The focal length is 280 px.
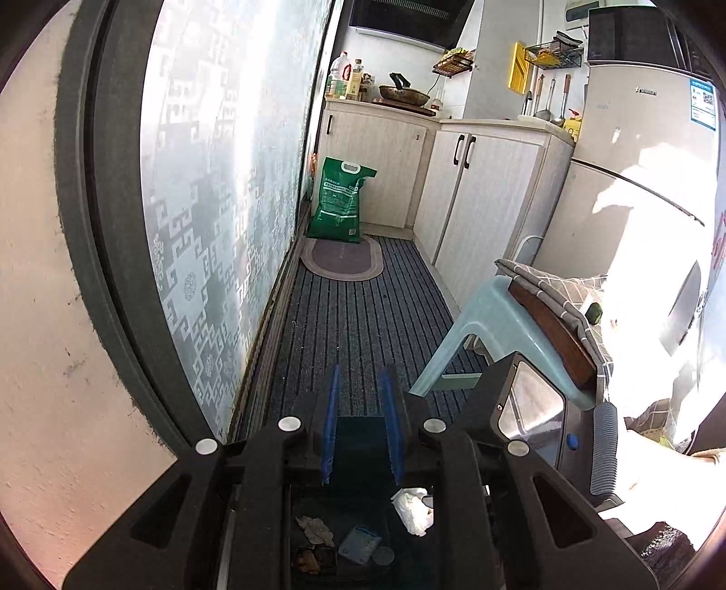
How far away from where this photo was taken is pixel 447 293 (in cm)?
105.4

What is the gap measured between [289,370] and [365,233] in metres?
1.045

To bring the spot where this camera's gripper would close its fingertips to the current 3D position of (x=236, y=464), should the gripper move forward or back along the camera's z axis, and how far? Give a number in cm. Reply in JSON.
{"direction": "back", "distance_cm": 6.6}

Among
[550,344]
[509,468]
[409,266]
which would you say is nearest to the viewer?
[509,468]

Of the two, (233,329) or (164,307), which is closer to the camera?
(164,307)

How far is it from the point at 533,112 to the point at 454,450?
1722mm

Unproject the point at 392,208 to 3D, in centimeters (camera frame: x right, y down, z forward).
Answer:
(17.4, -50.7, 148.0)

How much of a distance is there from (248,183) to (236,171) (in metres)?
0.071

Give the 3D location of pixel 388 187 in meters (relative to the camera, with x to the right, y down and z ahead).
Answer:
(0.149, -0.607, 1.403)

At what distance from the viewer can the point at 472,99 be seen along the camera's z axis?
1118mm

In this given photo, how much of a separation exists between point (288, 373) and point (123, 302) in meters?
0.593

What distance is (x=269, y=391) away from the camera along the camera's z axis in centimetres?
62.4

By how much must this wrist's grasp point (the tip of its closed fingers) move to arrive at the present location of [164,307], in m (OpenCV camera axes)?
(-0.166, -0.029, 0.063)

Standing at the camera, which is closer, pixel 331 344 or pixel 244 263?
pixel 244 263

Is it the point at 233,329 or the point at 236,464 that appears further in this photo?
the point at 233,329

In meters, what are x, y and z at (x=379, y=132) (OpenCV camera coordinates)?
(0.092, -0.849, 1.223)

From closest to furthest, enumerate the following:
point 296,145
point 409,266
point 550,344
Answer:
point 550,344, point 296,145, point 409,266

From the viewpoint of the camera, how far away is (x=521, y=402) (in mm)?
130

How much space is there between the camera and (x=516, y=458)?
0.061m

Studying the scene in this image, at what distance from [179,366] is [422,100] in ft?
5.649

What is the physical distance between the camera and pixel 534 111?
3.424 ft

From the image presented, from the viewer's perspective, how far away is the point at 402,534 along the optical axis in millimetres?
359

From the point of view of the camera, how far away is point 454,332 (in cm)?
40.6

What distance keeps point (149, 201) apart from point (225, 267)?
201 millimetres

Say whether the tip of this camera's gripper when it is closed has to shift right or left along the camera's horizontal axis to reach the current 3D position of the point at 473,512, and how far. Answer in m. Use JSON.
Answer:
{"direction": "right", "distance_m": 0.025}

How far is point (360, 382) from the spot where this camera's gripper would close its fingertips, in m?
0.605

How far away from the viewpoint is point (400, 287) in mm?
1130
